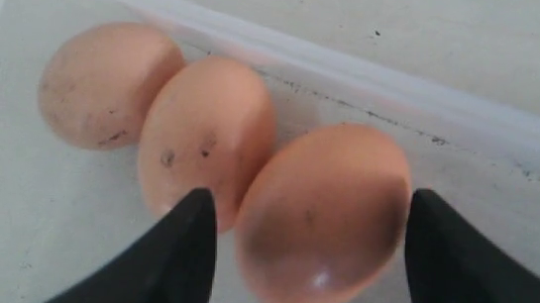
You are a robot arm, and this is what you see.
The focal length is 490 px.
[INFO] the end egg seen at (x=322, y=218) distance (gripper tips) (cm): 0.7
